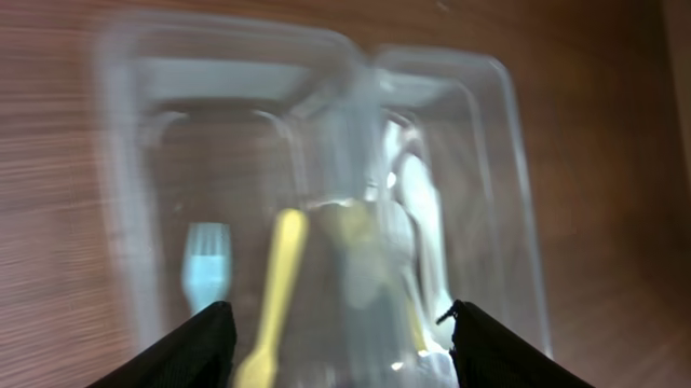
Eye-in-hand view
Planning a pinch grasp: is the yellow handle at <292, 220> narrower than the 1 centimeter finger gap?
no

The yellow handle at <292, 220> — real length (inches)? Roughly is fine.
Best guess, 4 inches.

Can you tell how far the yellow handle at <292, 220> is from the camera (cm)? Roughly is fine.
It's about 27 centimeters away.

